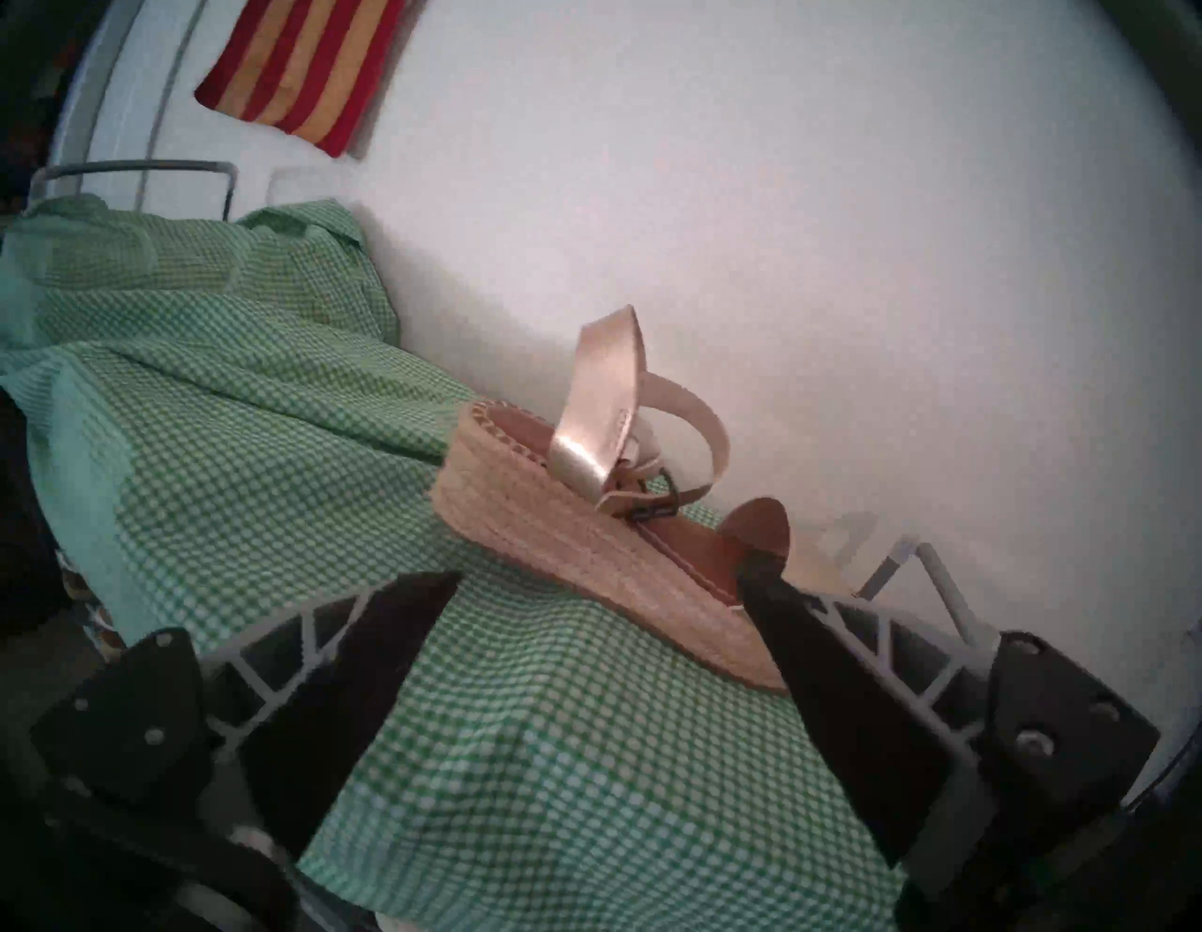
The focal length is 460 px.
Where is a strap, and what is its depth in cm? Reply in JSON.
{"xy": [761, 522], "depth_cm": 24.3}
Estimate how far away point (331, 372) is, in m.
0.32
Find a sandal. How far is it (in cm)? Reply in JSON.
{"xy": [561, 500], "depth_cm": 19.9}
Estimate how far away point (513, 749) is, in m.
0.14
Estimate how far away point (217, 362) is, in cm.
25.1
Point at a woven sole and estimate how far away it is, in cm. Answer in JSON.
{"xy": [494, 493], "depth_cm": 20.6}
